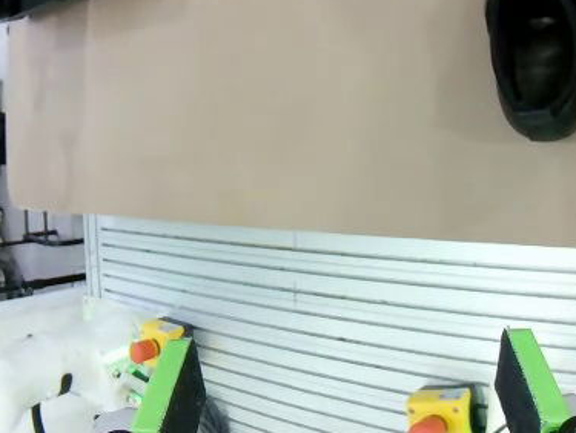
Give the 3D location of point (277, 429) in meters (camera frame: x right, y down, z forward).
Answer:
(-0.022, 0.339, 0.849)

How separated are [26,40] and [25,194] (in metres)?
0.286

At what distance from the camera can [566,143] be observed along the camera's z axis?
43.7 centimetres

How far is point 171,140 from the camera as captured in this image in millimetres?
718

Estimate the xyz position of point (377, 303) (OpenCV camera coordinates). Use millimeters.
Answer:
(115, 114, 718)

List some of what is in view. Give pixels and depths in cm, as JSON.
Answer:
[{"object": "worktop", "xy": [309, 85], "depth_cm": 58.4}]

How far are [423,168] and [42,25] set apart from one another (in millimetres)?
749

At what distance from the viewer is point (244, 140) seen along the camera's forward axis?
2.114ft

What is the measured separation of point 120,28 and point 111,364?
0.565 metres

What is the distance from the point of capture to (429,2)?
0.495 meters

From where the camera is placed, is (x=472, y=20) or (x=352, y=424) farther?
(x=352, y=424)

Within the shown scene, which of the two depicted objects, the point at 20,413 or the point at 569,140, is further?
the point at 20,413

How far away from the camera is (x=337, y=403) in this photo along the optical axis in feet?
2.541

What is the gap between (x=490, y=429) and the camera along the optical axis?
0.626 m

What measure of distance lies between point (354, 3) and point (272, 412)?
61.8 cm

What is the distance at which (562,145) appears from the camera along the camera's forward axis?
0.439 m

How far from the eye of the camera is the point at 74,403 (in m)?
1.095

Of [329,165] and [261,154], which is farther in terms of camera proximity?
[261,154]
